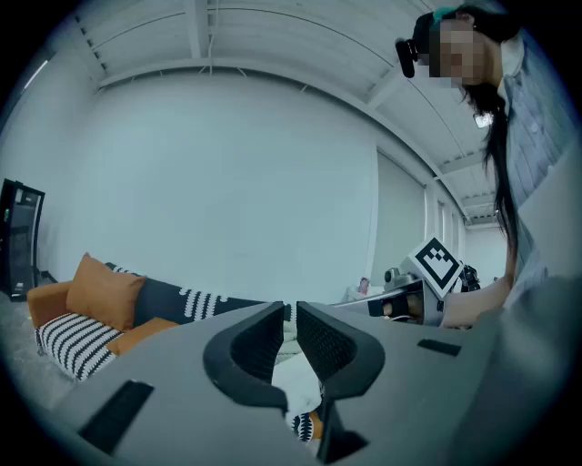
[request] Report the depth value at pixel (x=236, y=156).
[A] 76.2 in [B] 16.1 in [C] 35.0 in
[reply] [C]
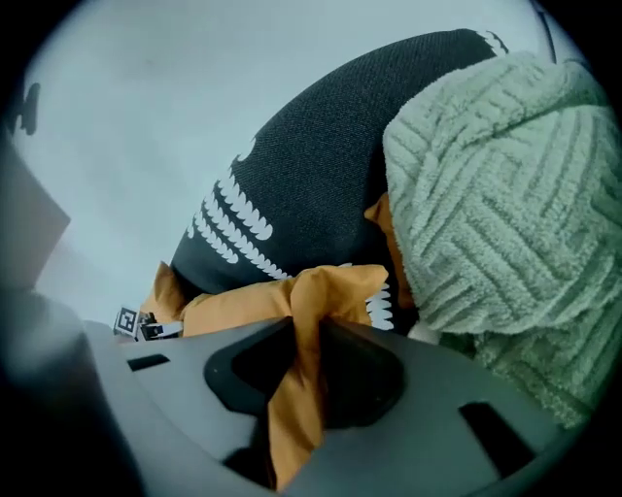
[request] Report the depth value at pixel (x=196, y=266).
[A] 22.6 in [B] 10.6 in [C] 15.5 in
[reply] [C]
